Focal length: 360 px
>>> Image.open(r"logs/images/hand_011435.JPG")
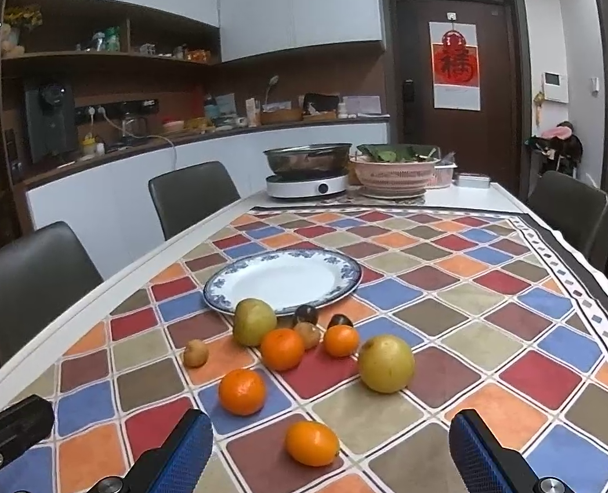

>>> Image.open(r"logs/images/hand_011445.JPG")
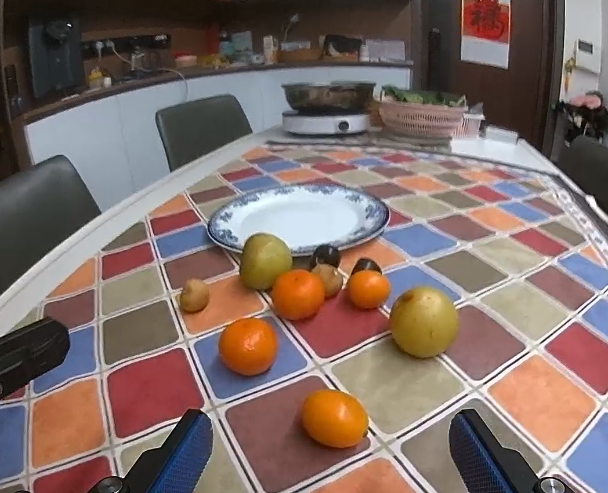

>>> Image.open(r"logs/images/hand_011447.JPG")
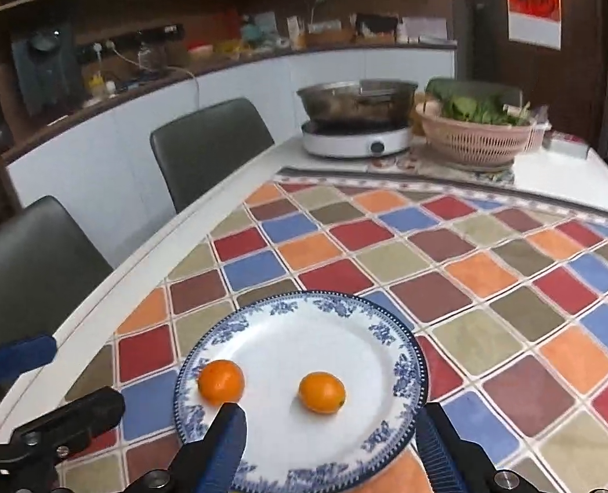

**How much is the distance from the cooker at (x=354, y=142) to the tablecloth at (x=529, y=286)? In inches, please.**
around 17.7 inches

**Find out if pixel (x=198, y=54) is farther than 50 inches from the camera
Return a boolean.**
true

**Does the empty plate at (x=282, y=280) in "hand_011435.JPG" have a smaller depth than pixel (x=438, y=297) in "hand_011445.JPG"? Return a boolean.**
false

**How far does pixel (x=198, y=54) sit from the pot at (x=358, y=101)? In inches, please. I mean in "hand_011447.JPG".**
around 49.8 inches

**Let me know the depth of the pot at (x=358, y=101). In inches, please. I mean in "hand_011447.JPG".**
around 25.3 inches

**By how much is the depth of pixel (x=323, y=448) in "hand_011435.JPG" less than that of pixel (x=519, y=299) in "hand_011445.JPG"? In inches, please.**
3.2 inches

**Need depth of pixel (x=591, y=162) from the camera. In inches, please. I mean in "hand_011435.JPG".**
around 61.3 inches

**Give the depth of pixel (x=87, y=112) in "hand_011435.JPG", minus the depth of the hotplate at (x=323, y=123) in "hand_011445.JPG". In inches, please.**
21.9 inches

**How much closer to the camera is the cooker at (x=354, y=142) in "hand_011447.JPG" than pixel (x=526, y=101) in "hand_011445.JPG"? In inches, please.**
50.8 inches

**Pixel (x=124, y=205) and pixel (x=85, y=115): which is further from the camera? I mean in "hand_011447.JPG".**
pixel (x=124, y=205)

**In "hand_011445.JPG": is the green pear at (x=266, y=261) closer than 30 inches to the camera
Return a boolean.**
true

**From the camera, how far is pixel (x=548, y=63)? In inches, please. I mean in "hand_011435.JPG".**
around 69.2 inches

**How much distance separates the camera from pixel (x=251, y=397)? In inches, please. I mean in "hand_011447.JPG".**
around 11.1 inches

